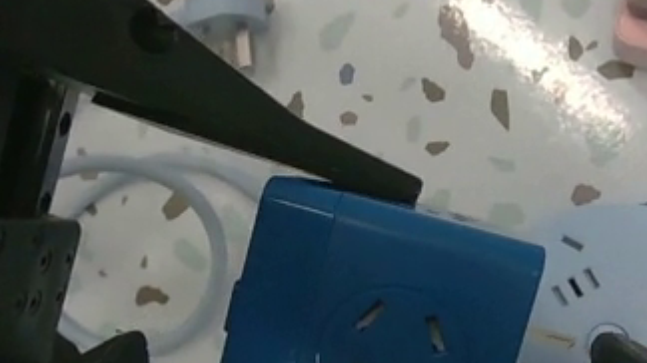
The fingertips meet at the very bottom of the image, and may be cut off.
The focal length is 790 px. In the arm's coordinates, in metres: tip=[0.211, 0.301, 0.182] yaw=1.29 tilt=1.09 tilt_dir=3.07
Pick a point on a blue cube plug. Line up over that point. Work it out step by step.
Blue cube plug: at (380, 314)
Where the gripper would land: (385, 353)
Gap right in the picture ≈ -0.001 m
Gap up in the picture ≈ 0.008 m
Picture right, in the arm's axes = (cos(yaw), sin(yaw)) = (cos(1.29), sin(1.29)) = (0.277, 0.961)
Picture up, in the arm's axes = (-sin(yaw), cos(yaw)) = (-0.961, 0.277)
Move = gap right × picture right + gap up × picture up = -0.001 × (0.277, 0.961) + 0.008 × (-0.961, 0.277) = (-0.008, 0.001) m
Target = tip + move = (0.211, 0.301) + (-0.008, 0.001) = (0.203, 0.302) m
Distance to move = √((-0.008)² + 0.001²) = 0.008 m
Lined up to begin with (within 0.02 m)? 0.008 < 0.02, so yes
